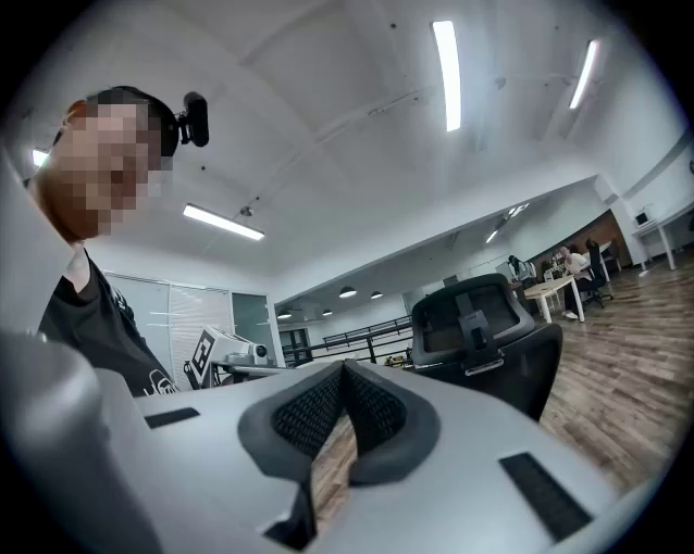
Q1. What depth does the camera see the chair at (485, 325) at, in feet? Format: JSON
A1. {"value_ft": 0.9}

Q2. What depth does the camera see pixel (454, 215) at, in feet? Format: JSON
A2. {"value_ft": 7.7}

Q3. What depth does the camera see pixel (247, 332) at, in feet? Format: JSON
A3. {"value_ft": 9.4}

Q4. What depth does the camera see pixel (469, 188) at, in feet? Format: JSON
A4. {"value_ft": 7.4}

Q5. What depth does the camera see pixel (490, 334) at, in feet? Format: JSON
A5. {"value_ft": 0.9}

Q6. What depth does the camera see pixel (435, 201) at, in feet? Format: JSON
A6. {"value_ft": 8.3}

